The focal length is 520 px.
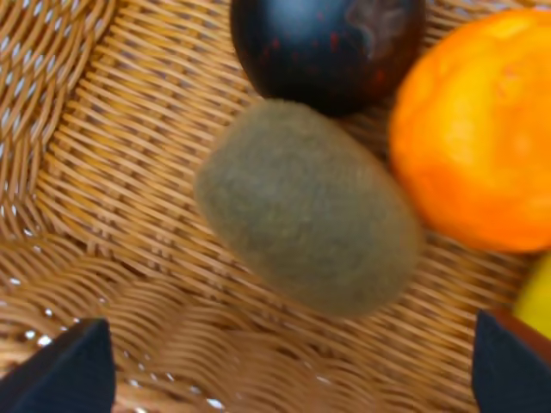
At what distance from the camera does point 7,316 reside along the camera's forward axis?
16.0 cm

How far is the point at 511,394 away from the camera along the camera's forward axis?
0.08 m

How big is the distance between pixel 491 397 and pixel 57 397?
0.223ft

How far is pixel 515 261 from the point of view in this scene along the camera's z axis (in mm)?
220

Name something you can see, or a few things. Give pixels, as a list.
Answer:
- lemon (538,300)
- brown kiwi (309,206)
- dark mangosteen (327,47)

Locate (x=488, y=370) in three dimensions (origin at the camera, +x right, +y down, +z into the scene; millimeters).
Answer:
(36, 28, 89)

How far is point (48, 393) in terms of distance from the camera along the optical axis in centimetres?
8.3

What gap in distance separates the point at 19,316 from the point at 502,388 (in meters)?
0.14

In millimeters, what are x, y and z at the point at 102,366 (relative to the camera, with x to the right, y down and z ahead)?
(-32, 29, 96)

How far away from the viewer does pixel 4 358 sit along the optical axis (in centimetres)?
15.3

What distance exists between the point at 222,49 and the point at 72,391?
0.17m

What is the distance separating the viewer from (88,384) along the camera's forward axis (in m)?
0.09

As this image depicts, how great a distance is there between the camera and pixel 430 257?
0.720 ft

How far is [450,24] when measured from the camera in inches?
9.06
